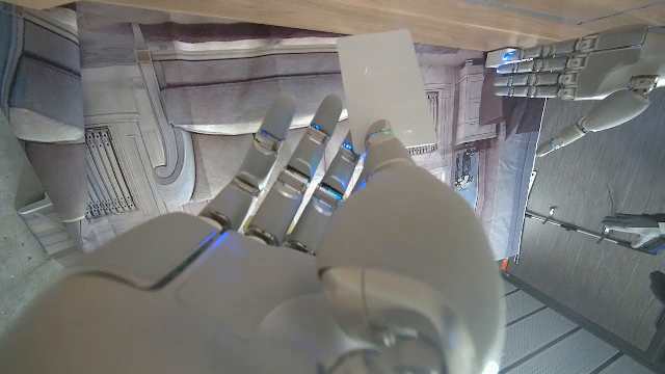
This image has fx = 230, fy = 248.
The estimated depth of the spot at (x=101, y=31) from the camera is 18.4 inches.
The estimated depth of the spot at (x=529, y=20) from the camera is 21.0 inches.
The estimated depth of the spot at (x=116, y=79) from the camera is 19.2 inches.
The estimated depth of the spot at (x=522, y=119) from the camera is 37.3 inches.
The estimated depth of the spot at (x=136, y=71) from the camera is 19.5 inches.
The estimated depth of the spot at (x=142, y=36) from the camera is 19.4 inches.
